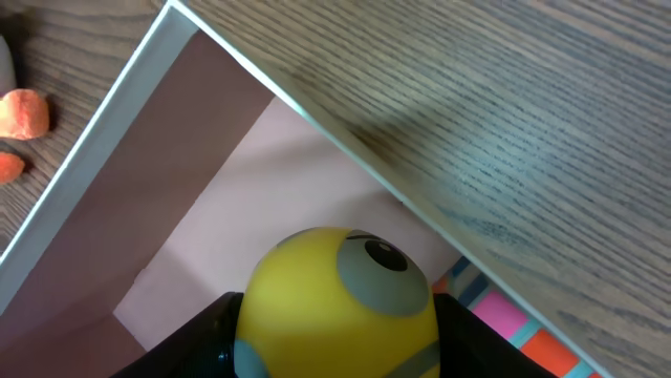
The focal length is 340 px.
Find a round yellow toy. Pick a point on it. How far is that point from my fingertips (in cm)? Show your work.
Where the fingertips would meet: at (331, 312), depth ≈ 9.5 cm
Round yellow toy: at (337, 319), depth ≈ 7.0 cm
Ahead = object depth - fingertip depth = 7.0 - 9.5 = -2.5 cm
Right of the fingertips ≈ 0.1 cm
Down from the fingertips ≈ -0.8 cm
Straight-line distance = √(ahead² + right² + down²) = √((-2.5)² + 0.1² + (-0.8)²) = 2.6 cm
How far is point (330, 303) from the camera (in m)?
0.072
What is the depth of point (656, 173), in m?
0.148
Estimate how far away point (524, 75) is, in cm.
15.9
